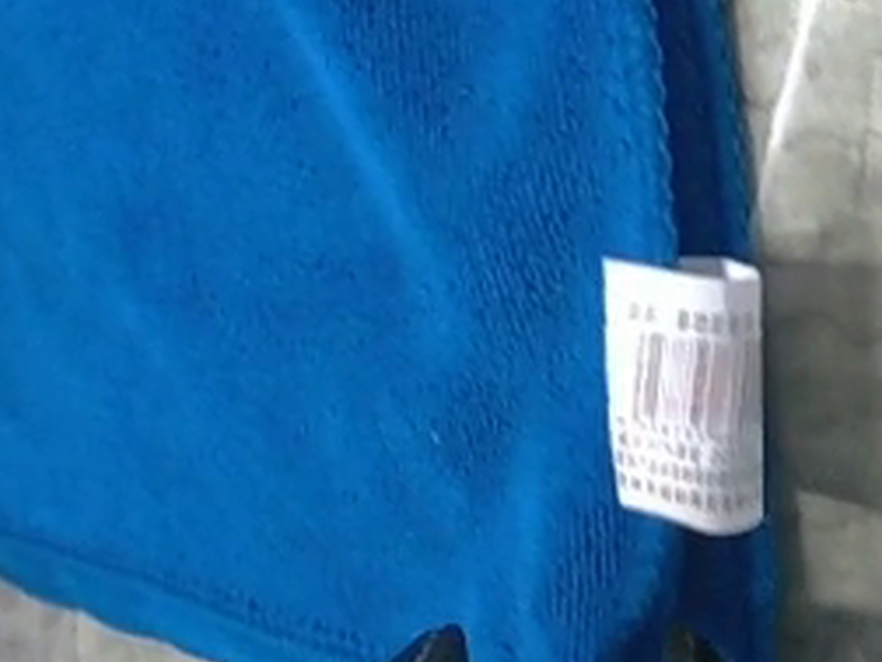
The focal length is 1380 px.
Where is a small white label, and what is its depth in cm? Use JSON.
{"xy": [677, 327], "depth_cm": 12.8}
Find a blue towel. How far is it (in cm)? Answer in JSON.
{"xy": [225, 40], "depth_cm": 19.0}
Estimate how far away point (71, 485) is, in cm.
27.3
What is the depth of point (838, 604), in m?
0.147
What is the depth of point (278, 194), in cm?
19.3
